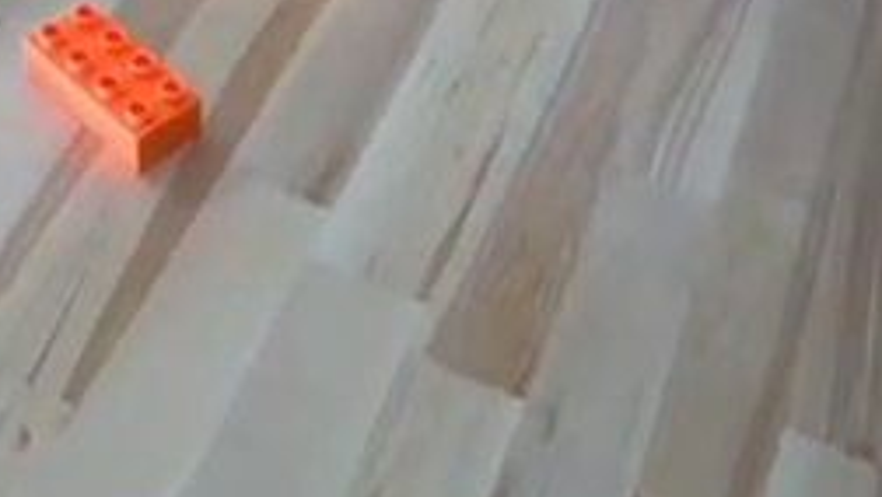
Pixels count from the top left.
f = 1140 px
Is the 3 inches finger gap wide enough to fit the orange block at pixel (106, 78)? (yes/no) yes
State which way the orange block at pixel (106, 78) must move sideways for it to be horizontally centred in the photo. right
